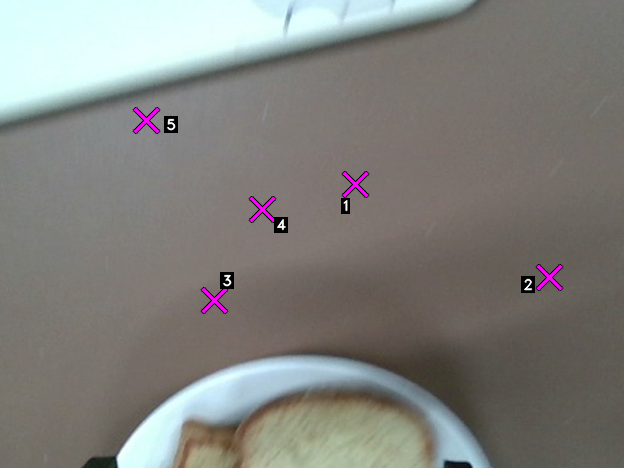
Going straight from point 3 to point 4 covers 2 in.
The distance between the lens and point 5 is 12 in.
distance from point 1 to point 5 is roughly 5 in
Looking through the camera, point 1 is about 12 in away.
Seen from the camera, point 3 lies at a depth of 12 in.
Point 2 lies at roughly 12 in from the camera.
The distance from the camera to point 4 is 12 in.
